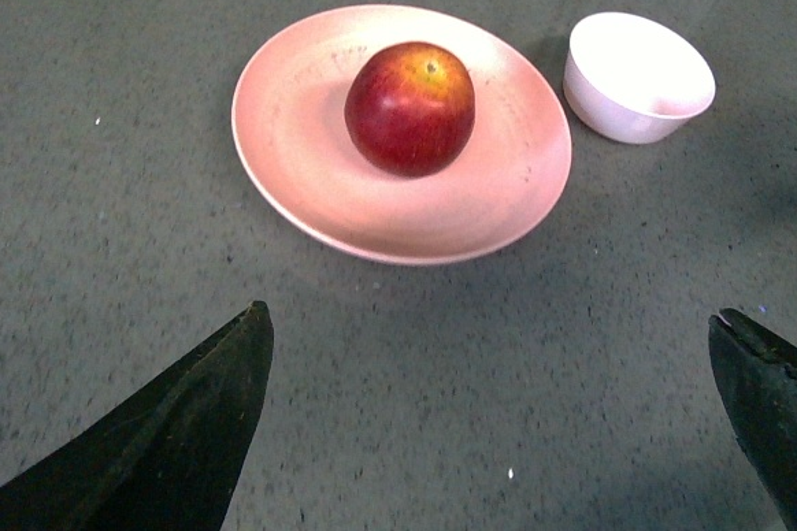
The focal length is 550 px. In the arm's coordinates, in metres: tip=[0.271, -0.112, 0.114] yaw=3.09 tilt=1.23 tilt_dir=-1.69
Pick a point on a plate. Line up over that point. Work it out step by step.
Plate: pixel (463, 212)
Spot straight below the gripper: (371, 523)
Gap right in the picture ≈ 0.043 m
Gap up in the picture ≈ 0.176 m
Picture right, in the arm's axes = (cos(yaw), sin(yaw)) = (cos(3.09), sin(3.09)) = (-0.999, 0.052)
Picture up, in the arm's axes = (-sin(yaw), cos(yaw)) = (-0.052, -0.999)
Move = gap right · picture right + gap up · picture up = 0.043 · (-0.999, 0.052) + 0.176 · (-0.052, -0.999) = (-0.052, -0.174) m
Target = tip + move = (0.271, -0.112) + (-0.052, -0.174) = (0.219, -0.286) m
Distance to move = √((-0.052)² + (-0.174)²) = 0.182 m
Lined up already (within 0.02 m)? 0.182 ≥ 0.02, so no
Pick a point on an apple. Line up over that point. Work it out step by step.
Apple: pixel (408, 107)
Spot straight below the gripper: (371, 523)
Gap right in the picture ≈ -0.004 m
Gap up in the picture ≈ 0.192 m
Picture right, in the arm's axes = (cos(yaw), sin(yaw)) = (cos(3.09), sin(3.09)) = (-0.999, 0.052)
Picture up, in the arm's axes = (-sin(yaw), cos(yaw)) = (-0.052, -0.999)
Move = gap right · picture right + gap up · picture up = -0.004 · (-0.999, 0.052) + 0.192 · (-0.052, -0.999) = (-0.006, -0.192) m
Target = tip + move = (0.271, -0.112) + (-0.006, -0.192) = (0.265, -0.304) m
Distance to move = √((-0.006)² + (-0.192)²) = 0.192 m
Lined up already (within 0.02 m)? 0.192 ≥ 0.02, so no
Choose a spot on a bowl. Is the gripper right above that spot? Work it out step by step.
Bowl: pixel (637, 80)
Spot straight below the gripper: (371, 523)
Gap right in the picture ≈ 0.196 m
Gap up in the picture ≈ 0.337 m
Picture right, in the arm's axes = (cos(yaw), sin(yaw)) = (cos(3.09), sin(3.09)) = (-0.999, 0.052)
Picture up, in the arm's axes = (-sin(yaw), cos(yaw)) = (-0.052, -0.999)
Move = gap right · picture right + gap up · picture up = 0.196 · (-0.999, 0.052) + 0.337 · (-0.052, -0.999) = (-0.213, -0.326) m
Target = tip + move = (0.271, -0.112) + (-0.213, -0.326) = (0.058, -0.438) m
Distance to move = √((-0.213)² + (-0.326)²) = 0.389 m
Lined up (within 0.02 m)? 0.389 ≥ 0.02, so no
